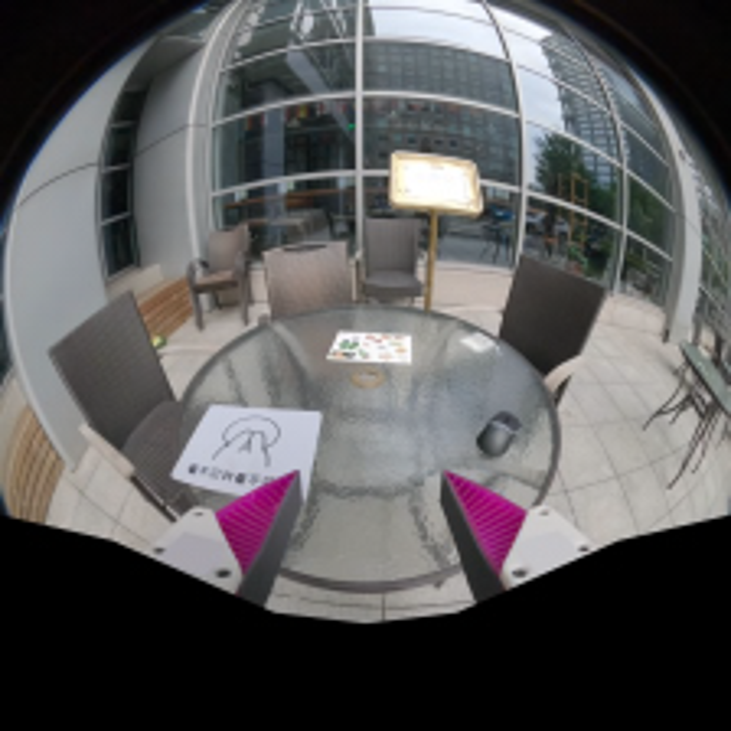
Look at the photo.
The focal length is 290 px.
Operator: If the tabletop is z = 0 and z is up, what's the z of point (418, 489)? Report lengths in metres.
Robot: 0.000 m
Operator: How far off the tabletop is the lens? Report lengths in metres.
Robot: 0.400 m
